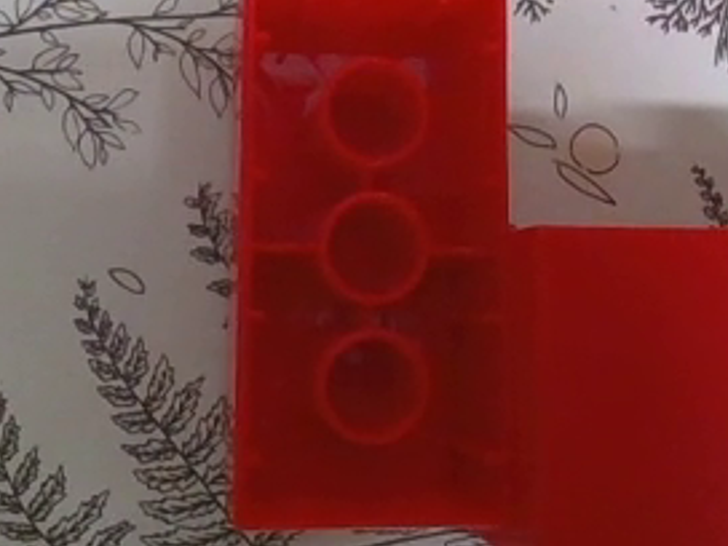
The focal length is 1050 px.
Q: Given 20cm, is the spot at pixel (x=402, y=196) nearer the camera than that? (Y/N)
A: Y
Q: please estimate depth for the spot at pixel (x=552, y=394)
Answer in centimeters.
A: approx. 11.6cm
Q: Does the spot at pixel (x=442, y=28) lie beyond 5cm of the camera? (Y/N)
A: Y
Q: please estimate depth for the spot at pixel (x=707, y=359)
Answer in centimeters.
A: approx. 11.9cm
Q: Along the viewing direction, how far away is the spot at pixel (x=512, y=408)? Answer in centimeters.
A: approx. 12.0cm
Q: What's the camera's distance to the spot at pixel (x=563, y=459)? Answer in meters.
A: approx. 0.116m
